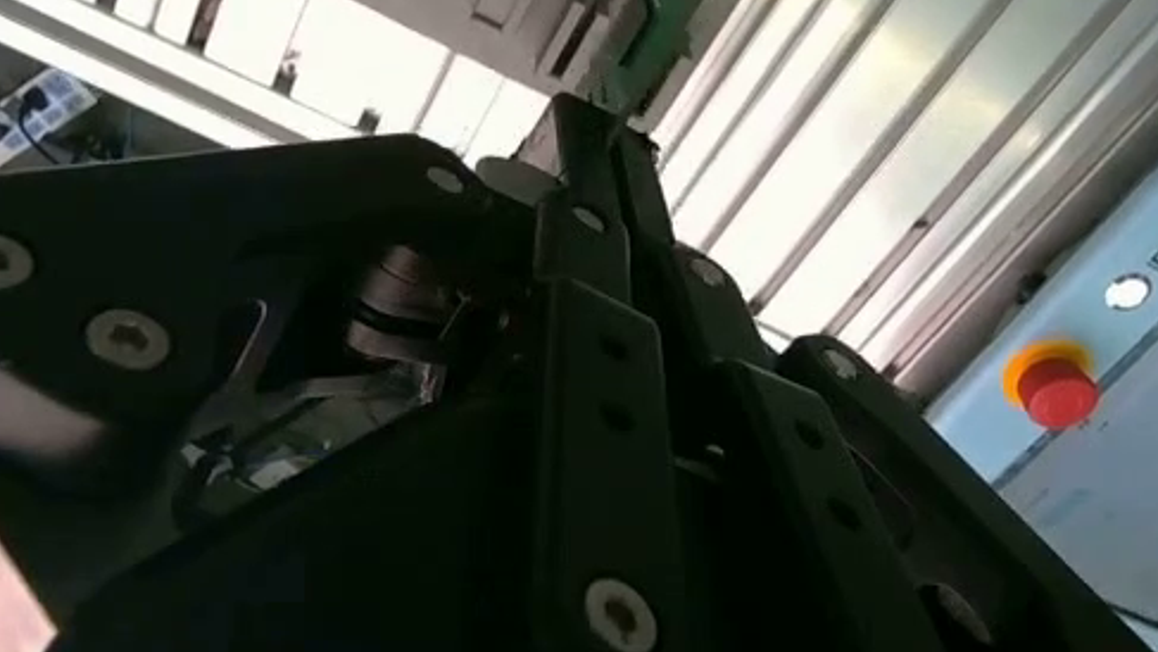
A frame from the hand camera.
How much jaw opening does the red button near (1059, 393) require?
approximately 2.7 cm
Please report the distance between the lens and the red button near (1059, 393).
approximately 38.7 cm
